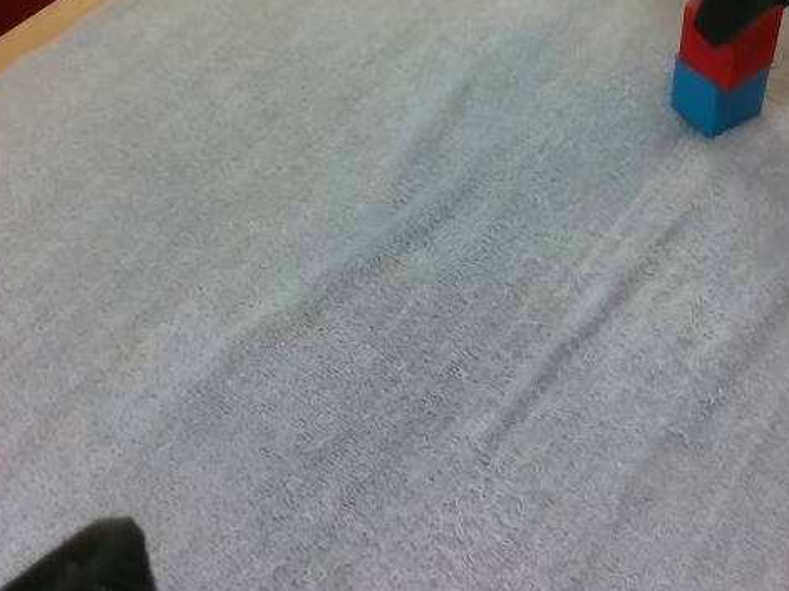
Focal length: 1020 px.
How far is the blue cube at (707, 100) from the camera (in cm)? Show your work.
Actual size ~ 5.0 cm
Opposite edges: (672, 96), (760, 106)
Size in the image = sqrt((760 - 672)**2 + (106 - 96)**2) = 89 px
Distance from the camera = focal length * actual size / size in the image = 1020 * 5.0 / 89 = 57.3 cm
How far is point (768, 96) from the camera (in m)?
0.60
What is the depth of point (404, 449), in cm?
46.3
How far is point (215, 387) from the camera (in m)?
0.49
